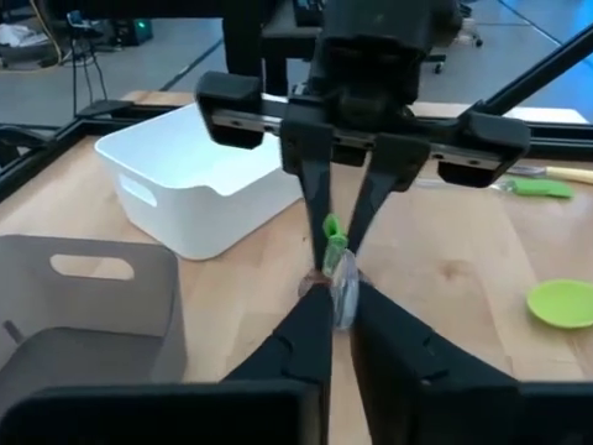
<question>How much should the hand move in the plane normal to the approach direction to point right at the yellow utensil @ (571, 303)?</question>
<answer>right 19.2 centimetres; down 9.9 centimetres</answer>
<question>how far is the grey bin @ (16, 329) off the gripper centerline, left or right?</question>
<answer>left 20.6 centimetres</answer>
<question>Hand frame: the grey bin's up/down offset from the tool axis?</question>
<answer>down 10.6 centimetres</answer>
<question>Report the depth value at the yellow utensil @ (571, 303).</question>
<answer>29.5 centimetres</answer>
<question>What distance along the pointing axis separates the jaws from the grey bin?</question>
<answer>13.7 centimetres</answer>
